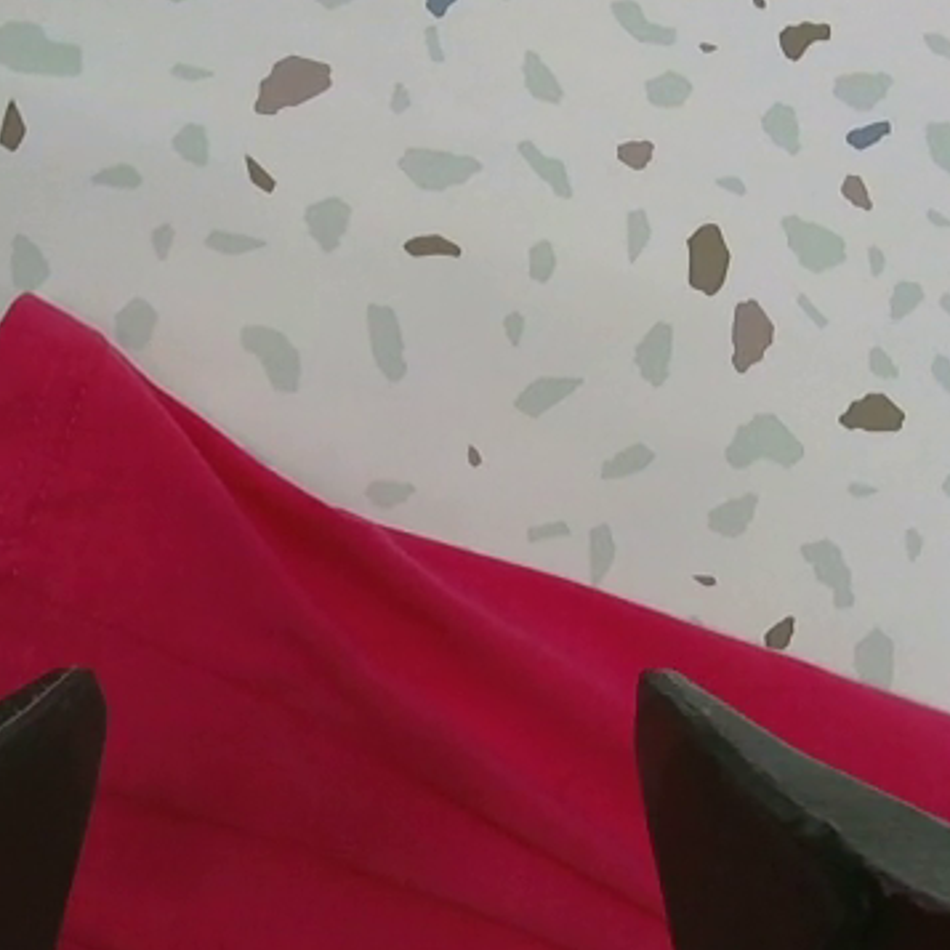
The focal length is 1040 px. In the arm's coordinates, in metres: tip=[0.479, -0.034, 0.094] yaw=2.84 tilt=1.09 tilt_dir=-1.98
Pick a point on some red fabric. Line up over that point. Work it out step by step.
Red fabric: at (365, 924)
Spot straight below the gripper: (304, 722)
Offset right in the picture ~ 0.014 m
Offset up in the picture ~ -0.042 m
Picture right, in the arm's axes = (cos(yaw), sin(yaw)) = (cos(2.84), sin(2.84)) = (-0.955, 0.297)
Picture up, in the arm's axes = (-sin(yaw), cos(yaw)) = (-0.297, -0.955)
Move = offset right * picture right + offset up * picture up = 0.014 * (-0.955, 0.297) + (-0.042) * (-0.297, -0.955) = (-0.001, 0.044) m
Target = tip + move = (0.479, -0.034) + (-0.001, 0.044) = (0.478, 0.010) m
Length of the move = sqrt((-0.001)**2 + 0.044**2) = 0.044 m
Lined up before moving (within 0.02 m)? 0.044 >= 0.02, so no
